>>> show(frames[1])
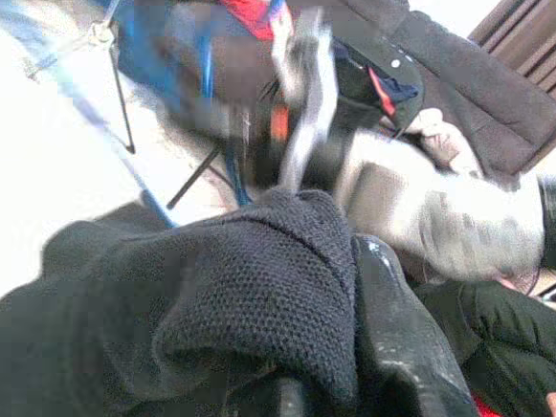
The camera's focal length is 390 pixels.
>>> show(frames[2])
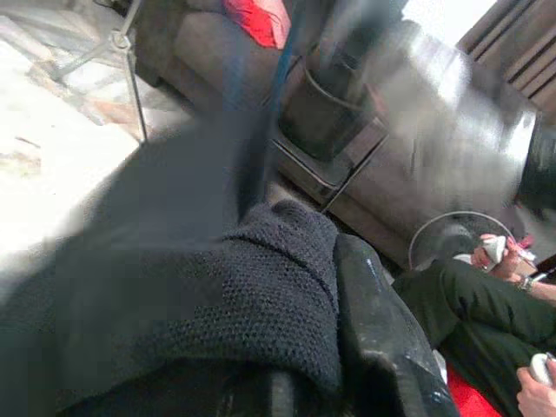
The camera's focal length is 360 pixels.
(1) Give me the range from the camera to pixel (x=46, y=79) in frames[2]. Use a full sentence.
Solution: Judging by eye, pixel (x=46, y=79) in frames[2] is 134.1 cm from the camera.
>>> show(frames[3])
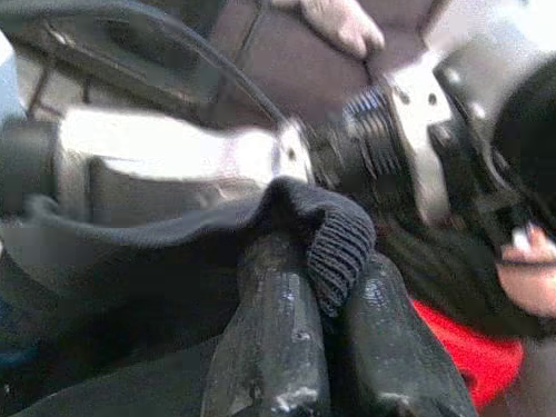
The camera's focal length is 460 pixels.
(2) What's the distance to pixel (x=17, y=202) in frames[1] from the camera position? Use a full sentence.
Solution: From where the picture was taken, pixel (x=17, y=202) in frames[1] is about 99.2 cm away.
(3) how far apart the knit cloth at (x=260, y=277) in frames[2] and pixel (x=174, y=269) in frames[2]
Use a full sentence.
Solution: A straight line from the knit cloth at (x=260, y=277) in frames[2] to pixel (x=174, y=269) in frames[2] would be 1.9 cm long.
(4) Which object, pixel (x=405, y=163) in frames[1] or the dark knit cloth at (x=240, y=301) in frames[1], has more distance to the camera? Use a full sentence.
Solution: When pixel (x=405, y=163) in frames[1] and the dark knit cloth at (x=240, y=301) in frames[1] are compared by camera distance, the farther is pixel (x=405, y=163) in frames[1].
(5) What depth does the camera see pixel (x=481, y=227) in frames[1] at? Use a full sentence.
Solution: The distance between the camera and pixel (x=481, y=227) in frames[1] comes out to 24.5 cm.
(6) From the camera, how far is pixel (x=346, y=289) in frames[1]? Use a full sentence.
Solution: The distance from the camera to pixel (x=346, y=289) in frames[1] is 6.2 cm.
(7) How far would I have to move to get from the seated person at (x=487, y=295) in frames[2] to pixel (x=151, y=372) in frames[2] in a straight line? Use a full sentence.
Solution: The seated person at (x=487, y=295) in frames[2] and pixel (x=151, y=372) in frames[2] sit about 85.6 cm from each other.
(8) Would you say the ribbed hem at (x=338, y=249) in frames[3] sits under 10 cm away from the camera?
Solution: yes
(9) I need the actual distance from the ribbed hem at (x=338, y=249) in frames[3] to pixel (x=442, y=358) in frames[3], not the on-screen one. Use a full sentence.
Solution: The Euclidean distance from the ribbed hem at (x=338, y=249) in frames[3] to pixel (x=442, y=358) in frames[3] measures 2.2 cm.
